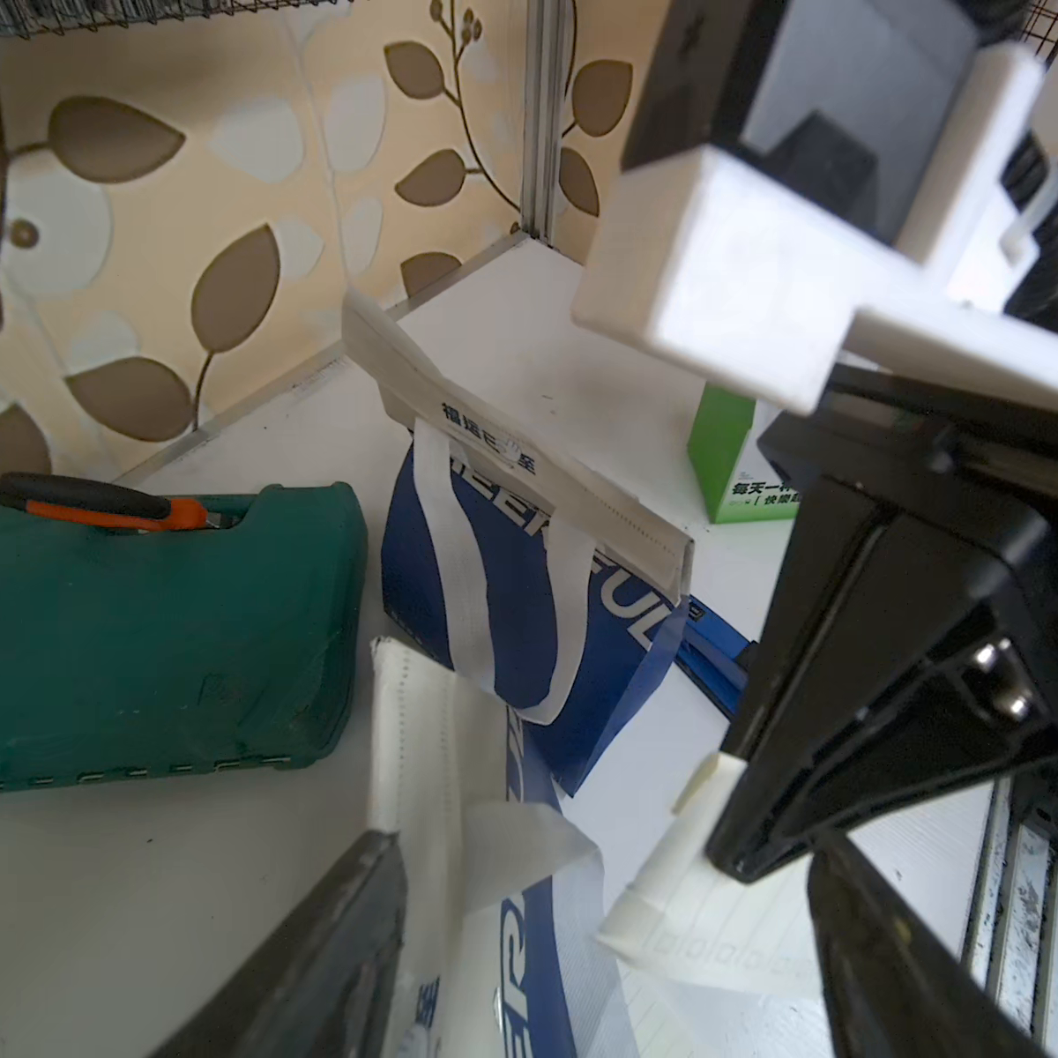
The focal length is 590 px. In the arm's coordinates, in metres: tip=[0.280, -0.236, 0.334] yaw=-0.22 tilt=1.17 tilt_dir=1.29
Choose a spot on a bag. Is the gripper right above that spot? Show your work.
Bag: at (511, 585)
Going straight down, the gripper lands at: (534, 1003)
Gap right in the image ≈ -0.031 m
Gap up in the image ≈ 0.169 m
Image right, in the arm's axes = (cos(yaw), sin(yaw)) = (cos(-0.22), sin(-0.22)) = (0.976, -0.218)
Image up, in the arm's axes = (-sin(yaw), cos(yaw)) = (0.218, 0.976)
Move = gap right · image right + gap up · image up = -0.031 · (0.976, -0.218) + 0.169 · (0.218, 0.976) = (0.007, 0.172) m
Goal = tip + move = (0.280, -0.236) + (0.007, 0.172) = (0.287, -0.064) m
Length of the move = √(0.007² + 0.172²) = 0.172 m
Lined up (within 0.02 m)? 0.172 ≥ 0.02, so no
